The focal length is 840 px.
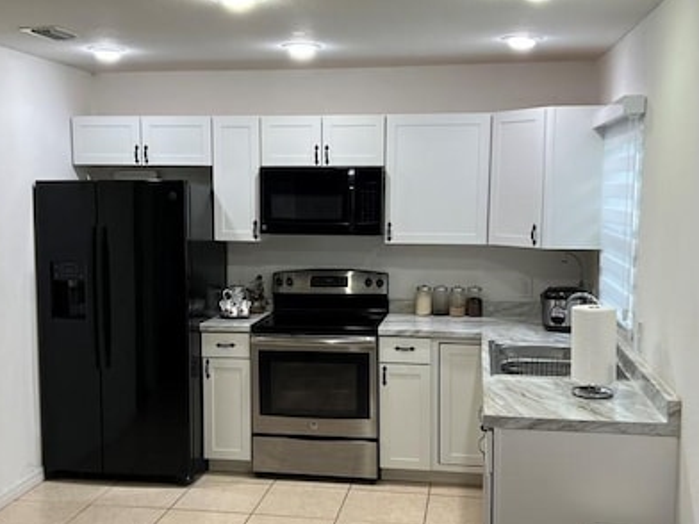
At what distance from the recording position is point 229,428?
484 cm

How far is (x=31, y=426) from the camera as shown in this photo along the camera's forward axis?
15.2 ft

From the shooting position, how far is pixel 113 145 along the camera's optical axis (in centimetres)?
515

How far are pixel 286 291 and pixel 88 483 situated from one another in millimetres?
1651

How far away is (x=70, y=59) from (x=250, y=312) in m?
1.82

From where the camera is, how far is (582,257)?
509 cm

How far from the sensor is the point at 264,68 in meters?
5.20

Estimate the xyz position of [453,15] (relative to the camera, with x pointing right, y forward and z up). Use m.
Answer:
(0.43, 3.55, 1.03)

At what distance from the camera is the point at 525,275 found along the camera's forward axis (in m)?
5.23

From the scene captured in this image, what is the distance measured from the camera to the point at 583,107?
14.8 feet

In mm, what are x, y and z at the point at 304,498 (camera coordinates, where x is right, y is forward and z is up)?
(-247, 4522, -1279)

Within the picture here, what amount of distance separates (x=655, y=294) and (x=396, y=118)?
7.03 ft

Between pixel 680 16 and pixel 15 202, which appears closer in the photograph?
pixel 680 16

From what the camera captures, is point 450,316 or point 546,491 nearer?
point 546,491

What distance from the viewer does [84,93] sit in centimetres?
532

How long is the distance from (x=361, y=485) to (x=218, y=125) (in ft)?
7.44

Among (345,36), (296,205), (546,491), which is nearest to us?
(546,491)

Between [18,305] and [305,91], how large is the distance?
2.13m

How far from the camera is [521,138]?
465cm

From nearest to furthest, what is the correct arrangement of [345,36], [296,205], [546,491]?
1. [546,491]
2. [345,36]
3. [296,205]

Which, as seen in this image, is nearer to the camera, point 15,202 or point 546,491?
point 546,491

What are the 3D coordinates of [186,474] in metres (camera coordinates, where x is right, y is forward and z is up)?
(-0.92, 4.66, -1.19)

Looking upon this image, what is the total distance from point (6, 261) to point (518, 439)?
2886mm
